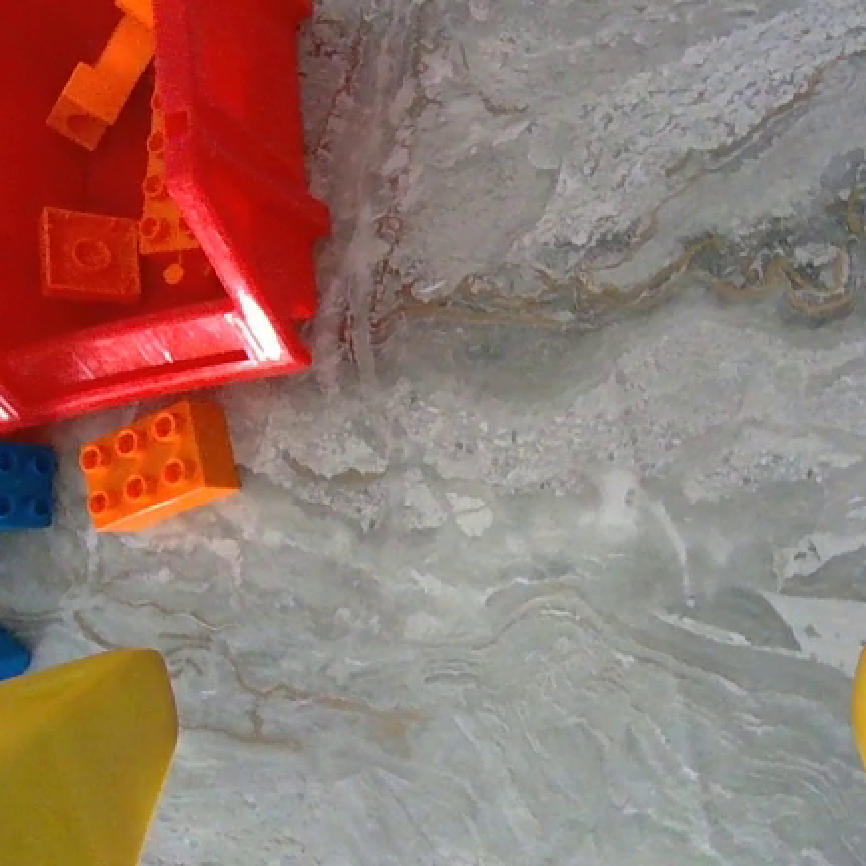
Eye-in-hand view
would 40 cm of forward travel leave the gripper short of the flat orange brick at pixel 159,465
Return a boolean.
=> False
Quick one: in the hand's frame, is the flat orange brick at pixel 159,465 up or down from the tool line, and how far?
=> 6.2 cm down
